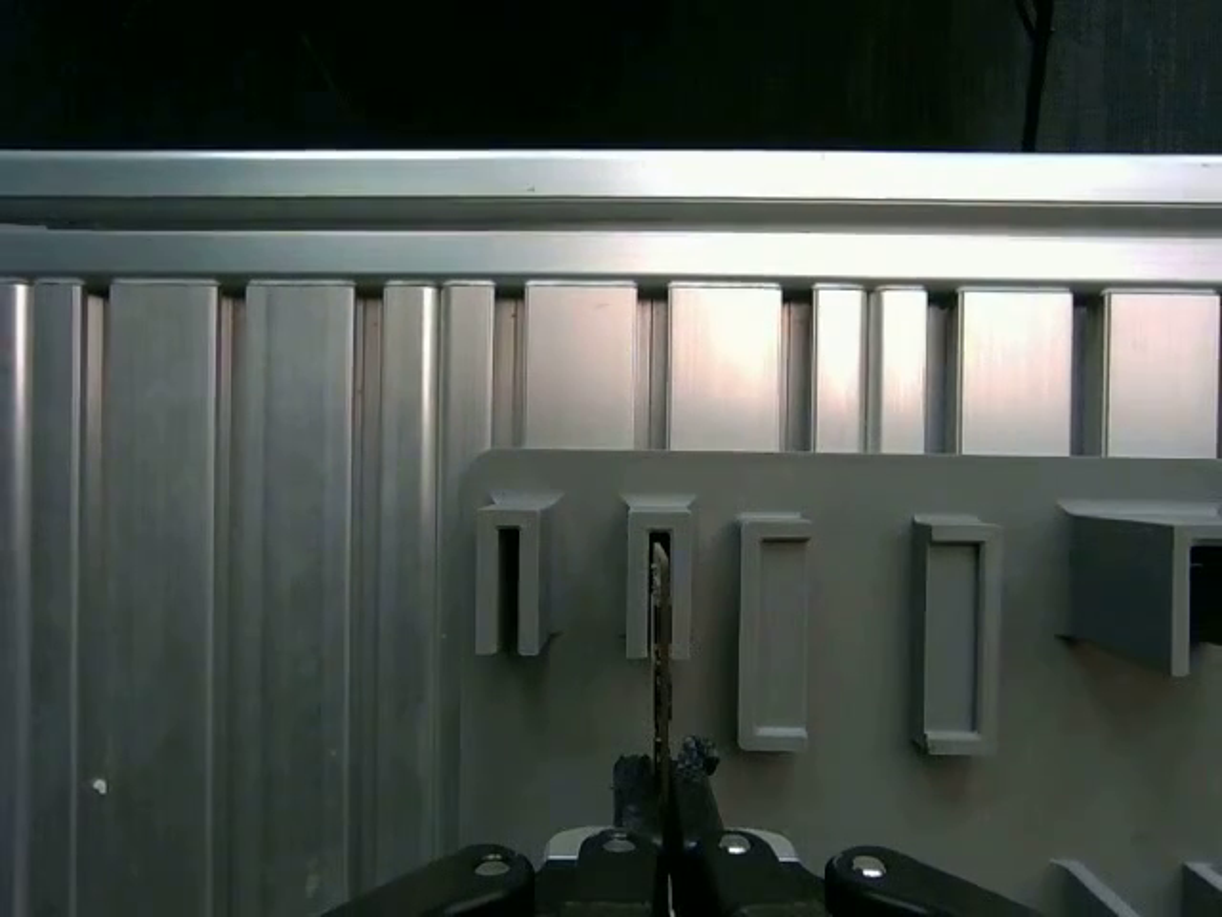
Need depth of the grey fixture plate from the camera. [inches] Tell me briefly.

Relative to the camera, the grey fixture plate sits at a depth of 7.8 inches.

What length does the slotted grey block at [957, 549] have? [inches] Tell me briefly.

Taking its longest dimension, the slotted grey block at [957, 549] measures about 2.3 inches.

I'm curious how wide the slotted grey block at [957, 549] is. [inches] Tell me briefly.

The slotted grey block at [957, 549] is roughly 0.8 inches across.

